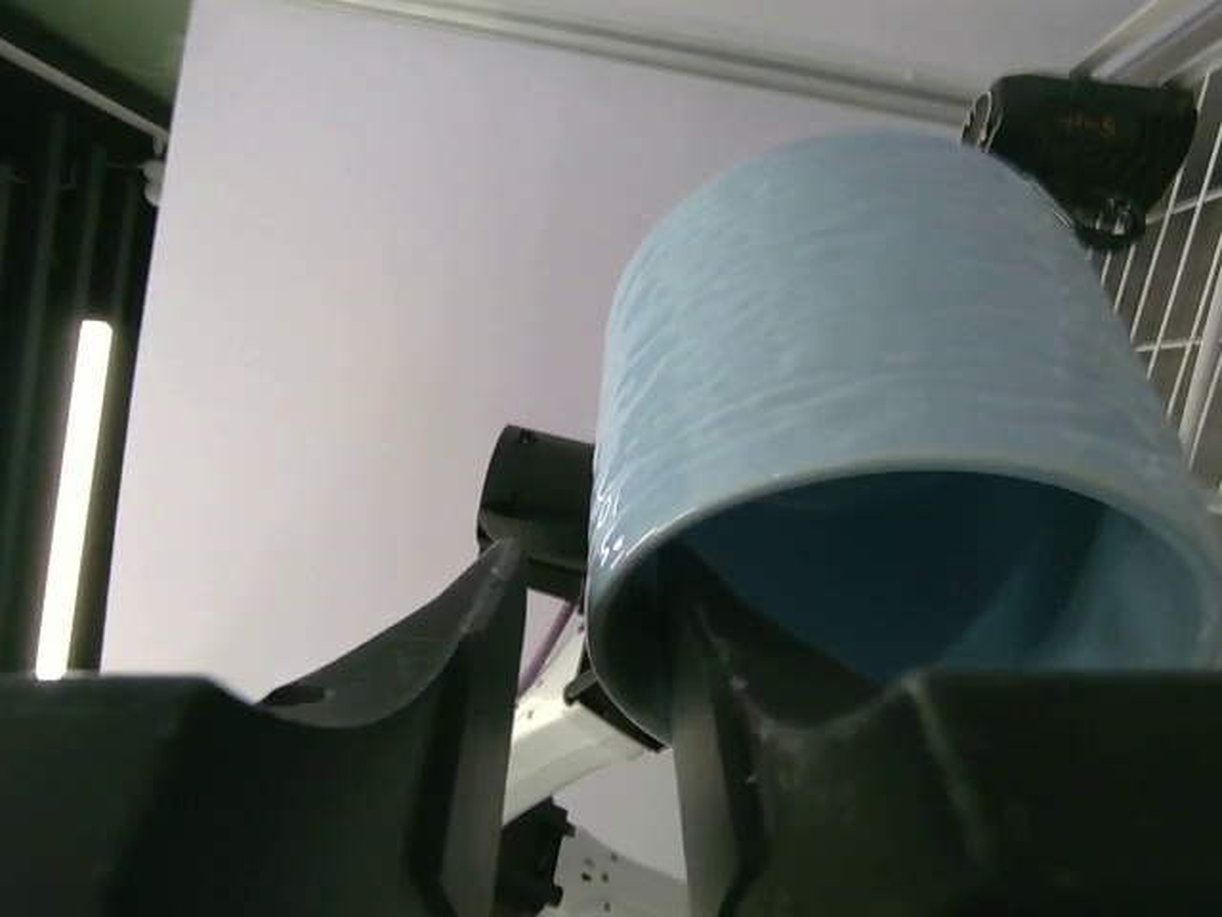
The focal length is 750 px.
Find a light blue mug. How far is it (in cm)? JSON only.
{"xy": [881, 400], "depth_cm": 9.6}
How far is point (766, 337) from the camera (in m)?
0.109
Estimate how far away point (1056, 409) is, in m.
0.095
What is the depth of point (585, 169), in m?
0.811
